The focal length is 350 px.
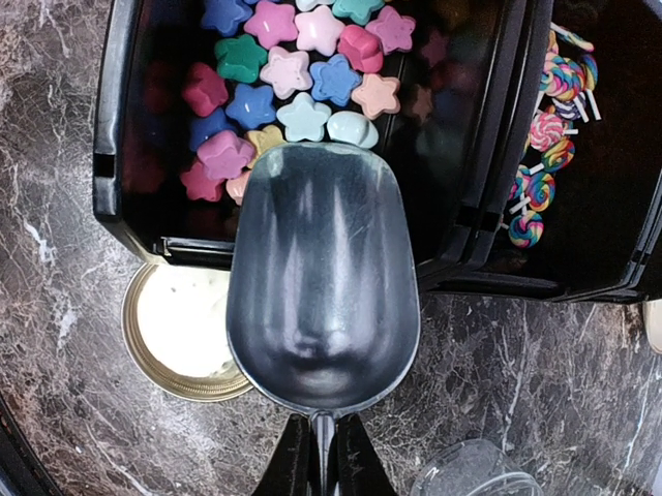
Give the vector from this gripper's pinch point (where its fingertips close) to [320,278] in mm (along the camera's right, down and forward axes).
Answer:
(-1, -42, 27)

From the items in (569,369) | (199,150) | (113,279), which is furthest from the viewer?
(569,369)

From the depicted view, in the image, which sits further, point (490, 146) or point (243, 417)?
point (243, 417)

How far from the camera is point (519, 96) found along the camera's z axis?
91 millimetres

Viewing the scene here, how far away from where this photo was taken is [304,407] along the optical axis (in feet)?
0.307

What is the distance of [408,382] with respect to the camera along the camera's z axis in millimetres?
207

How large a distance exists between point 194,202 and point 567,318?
277mm

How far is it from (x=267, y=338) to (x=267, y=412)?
4.31 inches

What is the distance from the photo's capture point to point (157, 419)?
178mm

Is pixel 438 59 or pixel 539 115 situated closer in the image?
pixel 438 59

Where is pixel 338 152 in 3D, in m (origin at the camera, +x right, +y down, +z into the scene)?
(0.007, -0.039, 0.139)

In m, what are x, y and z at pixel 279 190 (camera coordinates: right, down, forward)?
(-0.016, -0.022, 0.131)

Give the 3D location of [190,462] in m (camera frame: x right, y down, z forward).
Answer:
(-0.082, 0.134, 0.184)

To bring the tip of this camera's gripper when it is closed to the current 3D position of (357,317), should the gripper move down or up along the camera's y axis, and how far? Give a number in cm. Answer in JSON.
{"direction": "up", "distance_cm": 2.9}

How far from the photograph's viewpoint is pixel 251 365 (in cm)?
10.0

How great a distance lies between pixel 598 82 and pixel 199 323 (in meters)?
0.269

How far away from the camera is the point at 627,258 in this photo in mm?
136

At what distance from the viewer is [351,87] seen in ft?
0.475

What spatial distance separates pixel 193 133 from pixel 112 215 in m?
0.064

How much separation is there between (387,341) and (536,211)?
152 mm

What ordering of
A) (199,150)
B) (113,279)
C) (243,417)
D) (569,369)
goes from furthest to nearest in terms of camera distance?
(569,369) > (243,417) > (113,279) > (199,150)

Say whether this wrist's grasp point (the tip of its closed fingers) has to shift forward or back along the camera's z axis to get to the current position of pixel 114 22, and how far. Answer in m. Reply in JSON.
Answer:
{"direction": "back", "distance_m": 0.025}

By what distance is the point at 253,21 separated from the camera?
0.129m

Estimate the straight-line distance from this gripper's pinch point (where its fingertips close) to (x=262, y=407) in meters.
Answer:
0.110

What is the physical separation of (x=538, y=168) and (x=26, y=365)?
1.099 ft

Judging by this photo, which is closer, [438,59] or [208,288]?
[438,59]

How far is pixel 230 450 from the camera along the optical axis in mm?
188
